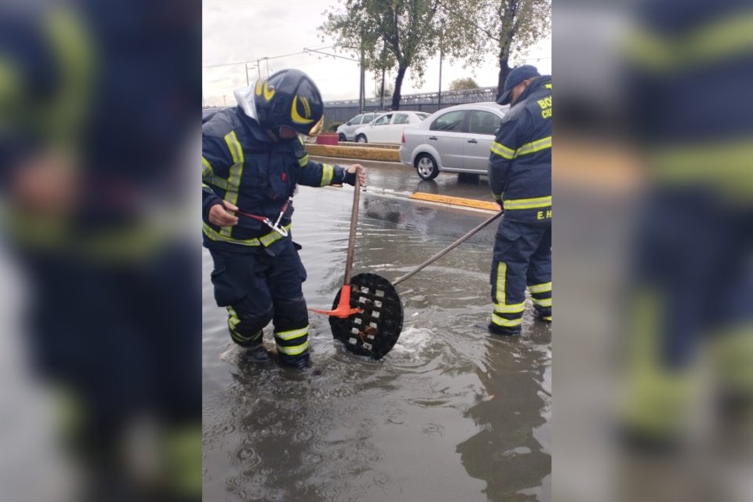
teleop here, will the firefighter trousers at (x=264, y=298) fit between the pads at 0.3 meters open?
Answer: No.
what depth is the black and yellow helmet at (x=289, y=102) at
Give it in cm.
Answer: 431.6 centimeters.
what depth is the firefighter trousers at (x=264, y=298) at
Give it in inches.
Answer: Somewhere near 181.7 inches.
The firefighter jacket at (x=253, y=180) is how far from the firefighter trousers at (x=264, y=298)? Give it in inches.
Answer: ~26.6 inches
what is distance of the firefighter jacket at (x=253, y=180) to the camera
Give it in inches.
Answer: Approximately 176.0 inches.
